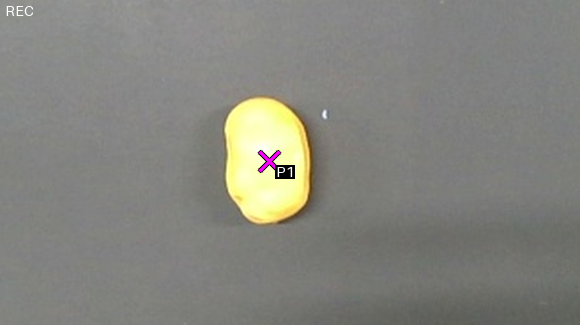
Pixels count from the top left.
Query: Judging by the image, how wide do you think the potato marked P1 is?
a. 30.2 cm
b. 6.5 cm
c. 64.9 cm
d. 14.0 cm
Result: b.
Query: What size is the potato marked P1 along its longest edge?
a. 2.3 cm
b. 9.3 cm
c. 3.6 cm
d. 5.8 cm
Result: b.
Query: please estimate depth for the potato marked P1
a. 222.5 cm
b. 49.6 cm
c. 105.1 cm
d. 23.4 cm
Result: b.
